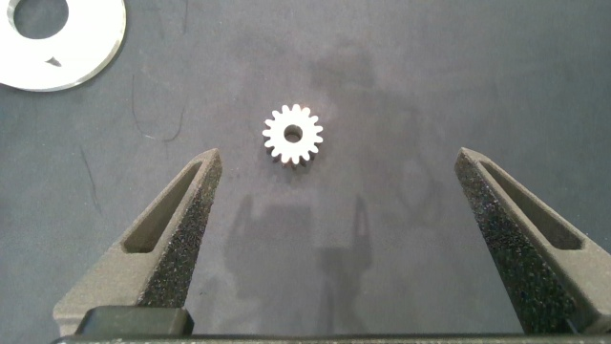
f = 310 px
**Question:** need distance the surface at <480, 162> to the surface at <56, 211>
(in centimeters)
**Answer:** approximately 31.8 cm

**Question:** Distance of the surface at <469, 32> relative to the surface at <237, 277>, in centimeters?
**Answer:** approximately 33.0 cm

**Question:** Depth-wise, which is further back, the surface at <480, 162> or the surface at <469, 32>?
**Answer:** the surface at <469, 32>

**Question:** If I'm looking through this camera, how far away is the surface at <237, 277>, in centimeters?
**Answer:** approximately 27.0 cm

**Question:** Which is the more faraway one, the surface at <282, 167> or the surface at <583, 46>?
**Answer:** the surface at <583, 46>

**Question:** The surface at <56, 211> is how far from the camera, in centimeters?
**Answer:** approximately 26.3 cm

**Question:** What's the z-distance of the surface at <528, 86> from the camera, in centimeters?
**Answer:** approximately 31.4 cm

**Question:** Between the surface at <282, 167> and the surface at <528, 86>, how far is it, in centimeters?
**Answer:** approximately 26.4 cm

